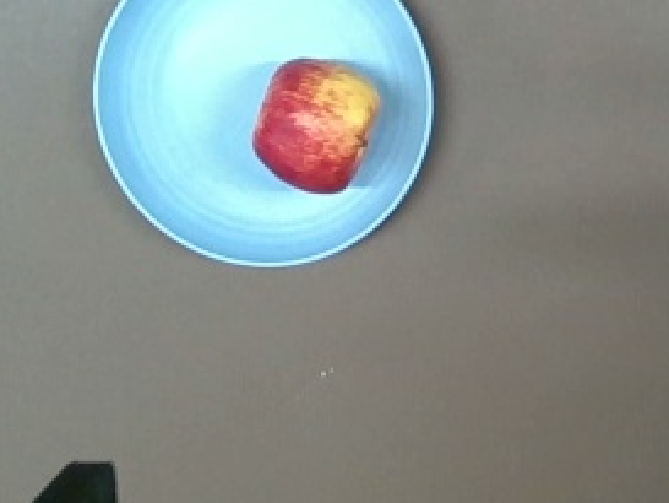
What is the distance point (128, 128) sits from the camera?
1.911 ft

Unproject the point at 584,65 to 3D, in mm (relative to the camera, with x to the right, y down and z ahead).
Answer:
(152, -113, 559)

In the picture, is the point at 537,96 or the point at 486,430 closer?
the point at 537,96

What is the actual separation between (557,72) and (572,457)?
251 millimetres

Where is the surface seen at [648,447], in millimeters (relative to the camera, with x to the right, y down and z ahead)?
(206, 129, 614)

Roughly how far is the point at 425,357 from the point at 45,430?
0.826 ft

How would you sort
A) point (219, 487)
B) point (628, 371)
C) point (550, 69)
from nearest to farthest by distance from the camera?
point (550, 69) → point (628, 371) → point (219, 487)

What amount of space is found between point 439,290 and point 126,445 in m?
0.229

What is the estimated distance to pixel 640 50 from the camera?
55.3 centimetres

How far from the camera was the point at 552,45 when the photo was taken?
55.9 cm

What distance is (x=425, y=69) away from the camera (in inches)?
21.51

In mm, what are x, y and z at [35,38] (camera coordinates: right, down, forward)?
(-180, -130, 594)

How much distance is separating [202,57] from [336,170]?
12.2cm

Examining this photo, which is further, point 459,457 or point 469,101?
point 459,457

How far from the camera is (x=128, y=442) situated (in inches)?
25.68

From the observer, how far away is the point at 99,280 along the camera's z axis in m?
0.627

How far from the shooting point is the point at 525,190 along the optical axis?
58.2 centimetres

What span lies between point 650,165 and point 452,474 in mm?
239

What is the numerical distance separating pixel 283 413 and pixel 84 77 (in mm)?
246

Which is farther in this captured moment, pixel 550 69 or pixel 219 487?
pixel 219 487

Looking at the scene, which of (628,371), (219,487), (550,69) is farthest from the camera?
(219,487)

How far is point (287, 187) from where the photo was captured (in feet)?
1.949

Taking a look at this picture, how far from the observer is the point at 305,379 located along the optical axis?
0.628 meters
